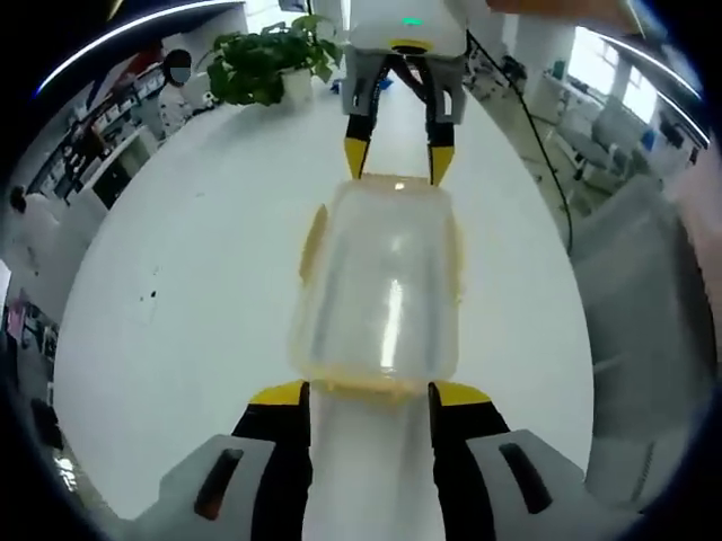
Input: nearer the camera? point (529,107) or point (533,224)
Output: point (533,224)
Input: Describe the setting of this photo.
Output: It is a bright indoor room that looks like an office or lab, with desks and chairs in the background.
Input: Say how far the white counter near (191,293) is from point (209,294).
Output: 3.5 centimetres
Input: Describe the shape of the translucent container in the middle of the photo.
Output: It is roughly rectangular with rounded corners.
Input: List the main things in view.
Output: A translucent container, gripper fingers with yellow tips, a second gripper, a green potted plant, a white table, chairs and people in the background are in view.
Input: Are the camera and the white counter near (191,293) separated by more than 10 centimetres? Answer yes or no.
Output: yes
